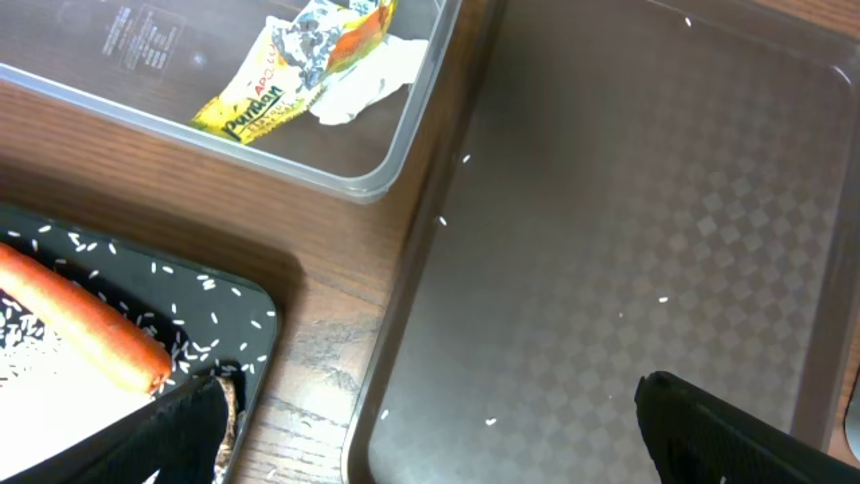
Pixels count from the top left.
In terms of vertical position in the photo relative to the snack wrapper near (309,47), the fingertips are further down.
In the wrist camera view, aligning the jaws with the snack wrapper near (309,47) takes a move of 7.2 cm left and 6.3 cm up.
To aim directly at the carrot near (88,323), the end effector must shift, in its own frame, down.
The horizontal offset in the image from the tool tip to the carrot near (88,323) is 19.6 cm left.
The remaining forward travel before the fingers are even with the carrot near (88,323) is 12.9 cm.
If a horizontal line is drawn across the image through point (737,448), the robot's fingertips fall above it.
